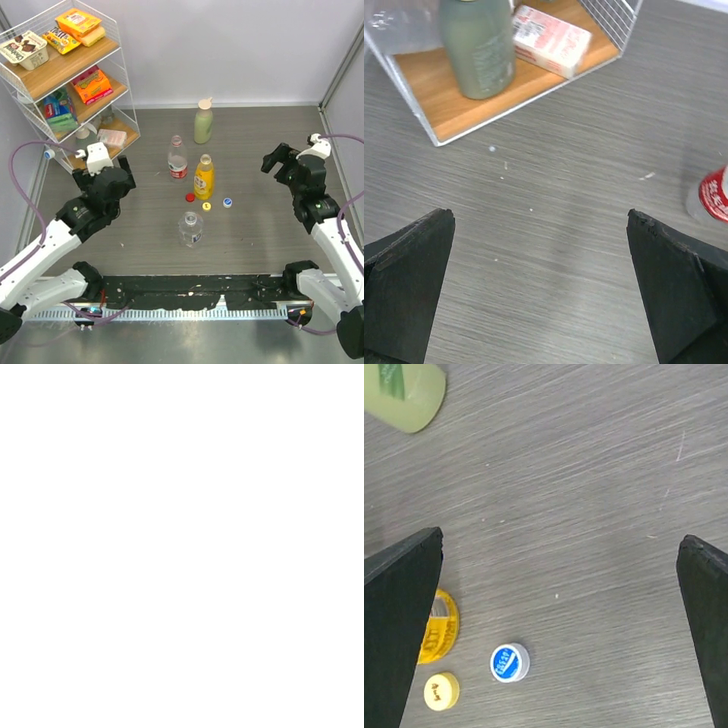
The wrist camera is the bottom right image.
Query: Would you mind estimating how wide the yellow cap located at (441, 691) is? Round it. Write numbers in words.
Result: three centimetres
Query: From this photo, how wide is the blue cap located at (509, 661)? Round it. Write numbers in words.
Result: three centimetres
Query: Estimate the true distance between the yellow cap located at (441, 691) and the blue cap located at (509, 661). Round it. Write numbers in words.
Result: seven centimetres
